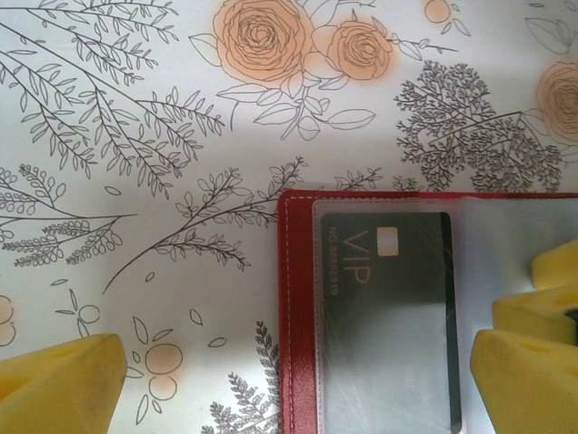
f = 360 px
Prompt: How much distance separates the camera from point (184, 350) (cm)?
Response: 12.8cm.

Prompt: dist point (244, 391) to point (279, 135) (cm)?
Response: 9.8cm.

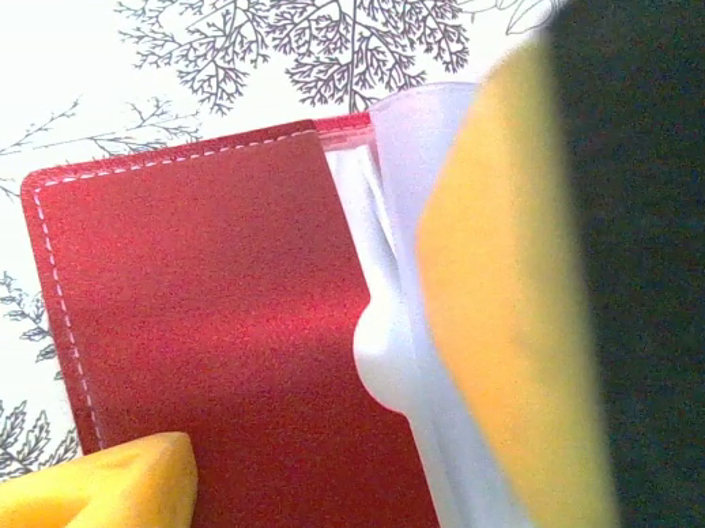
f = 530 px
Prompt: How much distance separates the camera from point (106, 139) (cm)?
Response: 11.0cm.

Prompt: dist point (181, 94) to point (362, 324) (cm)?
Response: 6.3cm.

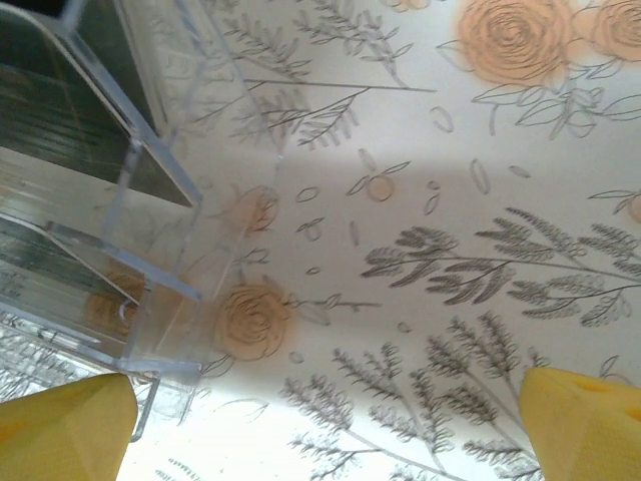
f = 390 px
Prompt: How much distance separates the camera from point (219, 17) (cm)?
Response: 15.5cm.

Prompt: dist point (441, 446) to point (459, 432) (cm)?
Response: 0.7cm.

